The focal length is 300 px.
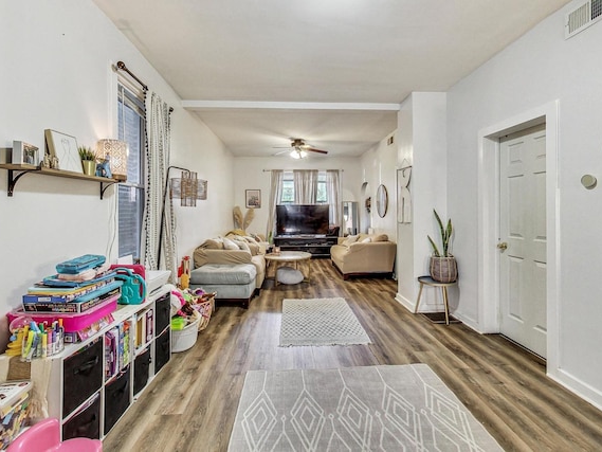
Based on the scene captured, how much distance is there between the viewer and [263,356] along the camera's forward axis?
258cm

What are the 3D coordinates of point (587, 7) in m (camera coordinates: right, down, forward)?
(1.88, -1.42, 1.93)

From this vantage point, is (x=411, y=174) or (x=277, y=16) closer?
(x=277, y=16)

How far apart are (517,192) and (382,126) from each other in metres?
2.89

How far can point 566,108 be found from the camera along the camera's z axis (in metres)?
2.10

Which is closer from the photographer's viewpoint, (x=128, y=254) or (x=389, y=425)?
(x=389, y=425)

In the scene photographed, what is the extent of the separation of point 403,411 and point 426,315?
1.93 metres

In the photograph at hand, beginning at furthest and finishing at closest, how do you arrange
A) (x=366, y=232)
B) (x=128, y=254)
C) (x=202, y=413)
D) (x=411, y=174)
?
(x=366, y=232)
(x=411, y=174)
(x=128, y=254)
(x=202, y=413)

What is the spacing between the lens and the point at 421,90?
360cm

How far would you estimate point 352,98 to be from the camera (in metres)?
3.86

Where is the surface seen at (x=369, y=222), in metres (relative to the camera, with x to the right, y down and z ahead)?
(1.75, -0.08, 7.52)

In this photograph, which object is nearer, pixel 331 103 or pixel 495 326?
pixel 495 326

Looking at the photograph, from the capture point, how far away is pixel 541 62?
2.30 meters

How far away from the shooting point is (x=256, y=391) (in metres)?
2.06

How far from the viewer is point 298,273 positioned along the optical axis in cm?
513

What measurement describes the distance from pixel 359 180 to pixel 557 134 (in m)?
5.91

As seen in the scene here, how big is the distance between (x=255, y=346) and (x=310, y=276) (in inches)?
120

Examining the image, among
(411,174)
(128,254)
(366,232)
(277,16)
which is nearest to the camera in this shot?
(277,16)

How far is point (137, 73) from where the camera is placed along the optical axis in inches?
106

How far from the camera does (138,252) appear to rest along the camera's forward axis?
290cm

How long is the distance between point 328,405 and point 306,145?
16.7ft

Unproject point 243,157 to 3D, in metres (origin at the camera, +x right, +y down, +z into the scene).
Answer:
(-1.52, -1.83, 7.89)

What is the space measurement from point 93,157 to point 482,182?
11.0 ft
